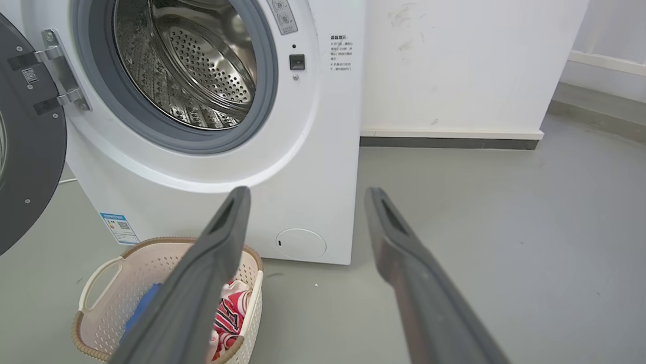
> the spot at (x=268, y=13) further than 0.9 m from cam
no
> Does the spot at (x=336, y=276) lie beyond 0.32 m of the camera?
yes
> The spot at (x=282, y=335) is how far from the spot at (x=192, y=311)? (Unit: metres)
0.599
